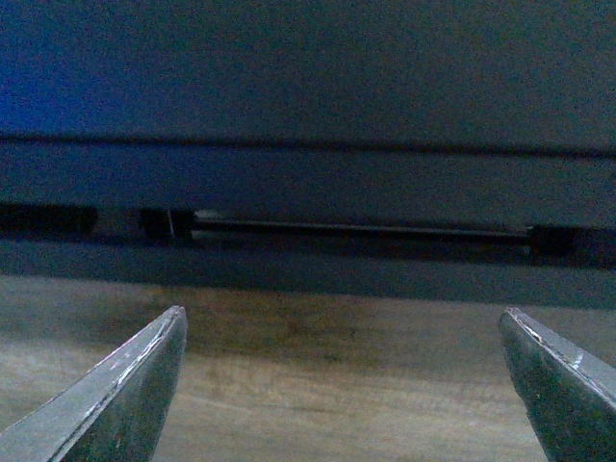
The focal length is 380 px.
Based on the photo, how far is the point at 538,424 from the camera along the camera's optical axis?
86 mm

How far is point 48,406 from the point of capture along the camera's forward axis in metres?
0.07

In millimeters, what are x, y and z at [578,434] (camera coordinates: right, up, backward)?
(53, -39, -75)

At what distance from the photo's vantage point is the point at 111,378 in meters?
0.07

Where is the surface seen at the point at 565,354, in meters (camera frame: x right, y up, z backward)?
(0.053, -0.025, -0.079)

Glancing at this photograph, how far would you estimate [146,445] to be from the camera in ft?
0.27

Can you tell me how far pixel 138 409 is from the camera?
7.7 cm

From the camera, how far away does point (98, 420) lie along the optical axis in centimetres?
6.5

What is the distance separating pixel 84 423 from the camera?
0.204ft

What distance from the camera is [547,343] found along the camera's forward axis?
83 millimetres

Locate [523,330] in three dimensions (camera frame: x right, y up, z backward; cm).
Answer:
(5.1, -2.2, -9.0)

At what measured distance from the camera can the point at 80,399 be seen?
66 millimetres

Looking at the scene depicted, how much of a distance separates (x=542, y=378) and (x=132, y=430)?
8.7 centimetres
